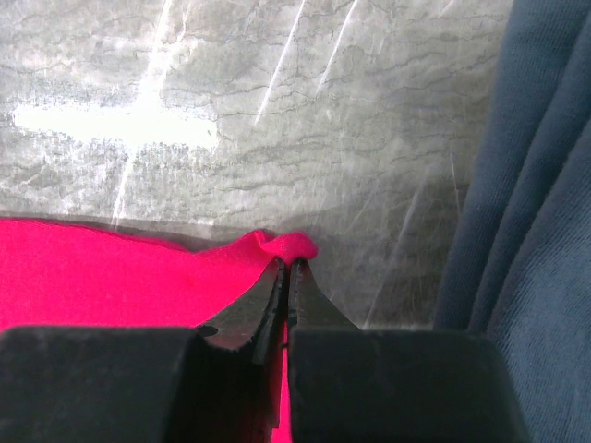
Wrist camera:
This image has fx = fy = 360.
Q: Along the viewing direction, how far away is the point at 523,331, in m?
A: Close to 0.088 m.
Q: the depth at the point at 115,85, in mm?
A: Maybe 135 mm.
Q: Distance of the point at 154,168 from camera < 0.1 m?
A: No.
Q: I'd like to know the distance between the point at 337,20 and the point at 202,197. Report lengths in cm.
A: They're about 8.4 cm apart.
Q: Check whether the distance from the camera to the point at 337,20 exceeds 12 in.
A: No.
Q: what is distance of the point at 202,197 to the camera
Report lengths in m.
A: Approximately 0.146 m.
